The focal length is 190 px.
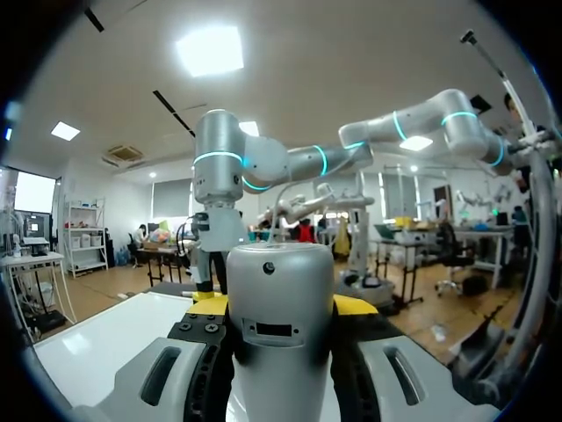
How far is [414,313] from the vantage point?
1386mm

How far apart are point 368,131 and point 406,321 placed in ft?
5.735

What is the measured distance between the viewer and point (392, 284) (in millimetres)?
1699

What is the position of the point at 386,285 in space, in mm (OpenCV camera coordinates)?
(1075, 721, 1670)

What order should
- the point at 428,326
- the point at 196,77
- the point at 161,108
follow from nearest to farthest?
1. the point at 428,326
2. the point at 196,77
3. the point at 161,108

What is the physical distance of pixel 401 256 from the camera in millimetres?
3126

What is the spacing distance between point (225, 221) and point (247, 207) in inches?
183.95

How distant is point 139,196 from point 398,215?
7415 mm

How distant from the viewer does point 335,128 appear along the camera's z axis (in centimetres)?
300.1

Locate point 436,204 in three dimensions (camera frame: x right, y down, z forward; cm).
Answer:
(436.5, -37.0, 404.6)

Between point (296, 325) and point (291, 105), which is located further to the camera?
point (291, 105)

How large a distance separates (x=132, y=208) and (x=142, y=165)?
1458 mm

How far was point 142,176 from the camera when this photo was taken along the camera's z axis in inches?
156.16

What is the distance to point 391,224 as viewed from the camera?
446.8 centimetres

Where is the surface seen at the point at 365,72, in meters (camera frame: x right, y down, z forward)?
(0.935, -1.681, 1.522)

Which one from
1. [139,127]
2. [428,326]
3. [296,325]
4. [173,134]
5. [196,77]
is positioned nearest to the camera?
[296,325]

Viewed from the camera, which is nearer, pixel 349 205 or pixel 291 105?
pixel 349 205

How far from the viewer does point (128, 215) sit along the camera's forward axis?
3.884 metres

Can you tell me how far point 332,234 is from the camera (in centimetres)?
475.6

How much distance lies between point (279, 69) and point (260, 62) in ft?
0.778

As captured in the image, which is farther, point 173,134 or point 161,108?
point 173,134

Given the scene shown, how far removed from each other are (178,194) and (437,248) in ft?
21.798

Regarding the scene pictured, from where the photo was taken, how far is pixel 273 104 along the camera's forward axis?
228.2cm
